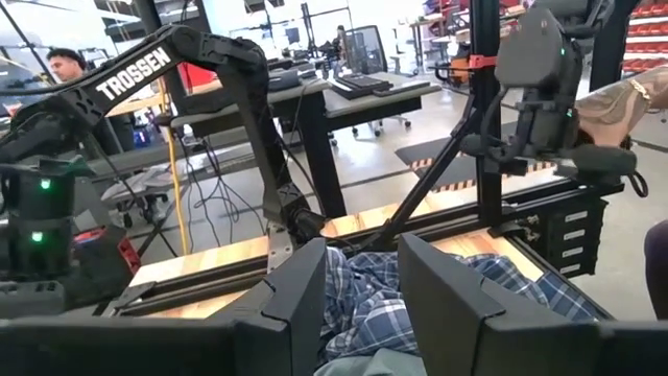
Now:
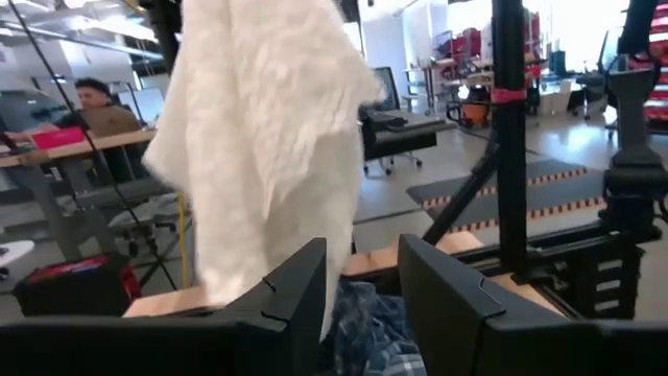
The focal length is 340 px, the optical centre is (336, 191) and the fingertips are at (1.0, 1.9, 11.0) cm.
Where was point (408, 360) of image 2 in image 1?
[390, 304]
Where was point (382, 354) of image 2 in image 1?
[367, 302]
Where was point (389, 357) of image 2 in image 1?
[373, 303]
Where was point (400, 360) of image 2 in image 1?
[382, 304]
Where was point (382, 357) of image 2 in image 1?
[367, 304]
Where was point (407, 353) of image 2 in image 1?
[389, 298]
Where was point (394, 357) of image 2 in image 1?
[377, 303]
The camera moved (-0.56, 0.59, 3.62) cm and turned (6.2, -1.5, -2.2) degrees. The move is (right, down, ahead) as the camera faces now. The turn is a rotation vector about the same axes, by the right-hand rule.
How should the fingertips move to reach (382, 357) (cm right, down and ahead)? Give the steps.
Same point in image 1: (367, 304)
Lens distortion: small
With the camera's turn undone = (367, 304) rotated by (-6.2, 1.5, 2.2) degrees = (372, 348)
Shift in x = 372 - 382 = -10 px
Pixels from centre = 372 - 336 = 36 px
Depth = (focal length × move right - pixels from centre × move ahead) / shift = (340 × (-0.56) - 36 × 3.62) / (-10) = (-190.4 - 130.32) / (-10) = -320.72 / (-10) = 32.1 cm
Right of the camera ≈ 4.4 cm
Down from the camera ≈ 15.8 cm
From the fingertips = (right, down, depth) - fingertips = (4.4, 15.8, 32.1) - (1.0, 1.9, 11.0) = (3.4, 13.9, 21.1) cm
Is that point where the fingertips would close? no
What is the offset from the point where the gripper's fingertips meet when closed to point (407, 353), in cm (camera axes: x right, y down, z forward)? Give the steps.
Same point in image 1: (389, 298)
Lens distortion: small, but the point shifts too little to triangulate reliably
Estimated depth ≈ 32.4 cm
Right of the camera ≈ 6.8 cm
Down from the camera ≈ 15.6 cm
From the fingertips = (right, down, depth) - fingertips = (6.8, 15.6, 32.4) - (1.0, 1.9, 11.0) = (5.8, 13.7, 21.4) cm
Is that point where the fingertips would close? no
